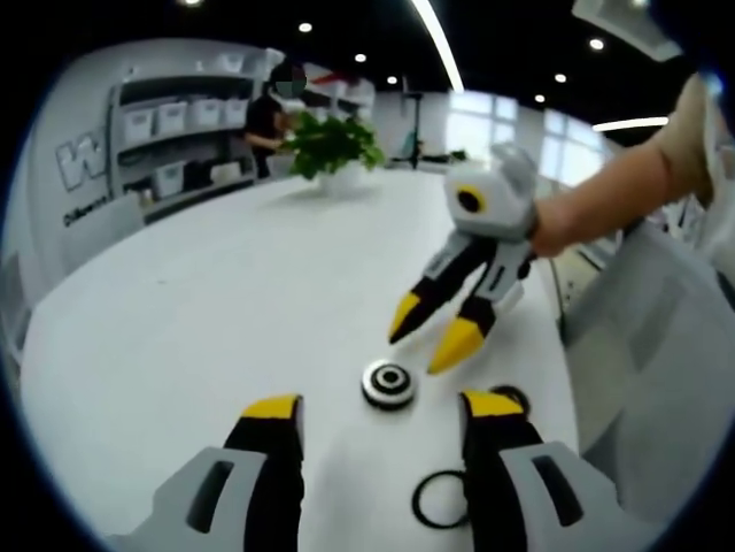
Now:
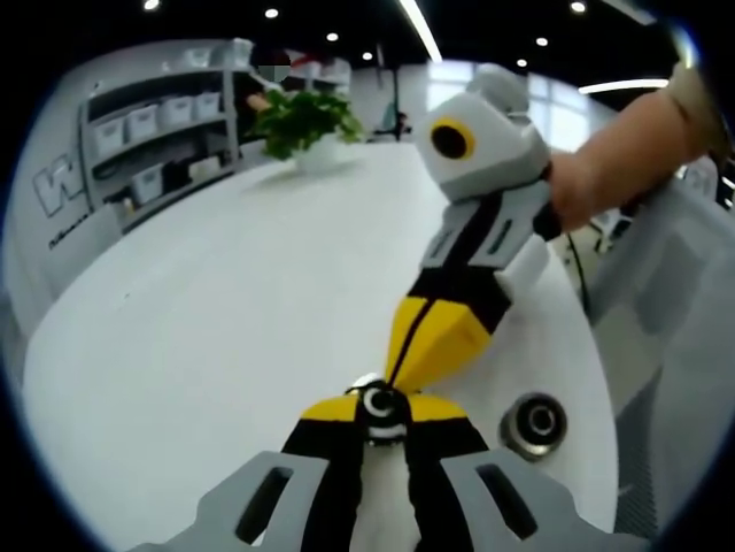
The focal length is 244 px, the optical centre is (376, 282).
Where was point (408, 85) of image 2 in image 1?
[429, 113]
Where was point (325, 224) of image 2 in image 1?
[348, 244]
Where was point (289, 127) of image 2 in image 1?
[318, 149]
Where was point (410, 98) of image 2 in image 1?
[430, 126]
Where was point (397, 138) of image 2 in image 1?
[414, 166]
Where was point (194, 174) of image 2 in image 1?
[215, 177]
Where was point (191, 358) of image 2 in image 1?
[234, 335]
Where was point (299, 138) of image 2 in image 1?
[326, 161]
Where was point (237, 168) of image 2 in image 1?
[258, 178]
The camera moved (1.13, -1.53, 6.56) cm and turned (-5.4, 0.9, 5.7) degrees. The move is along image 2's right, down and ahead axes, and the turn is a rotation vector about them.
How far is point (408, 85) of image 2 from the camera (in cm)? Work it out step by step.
Match in image 1: (429, 113)
Lens distortion: too large to triangulate
Estimated depth ≈ 358.5 cm
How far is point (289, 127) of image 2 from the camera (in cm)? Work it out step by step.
Match in image 1: (318, 149)
Lens distortion: too large to triangulate
Estimated depth ≈ 56.2 cm
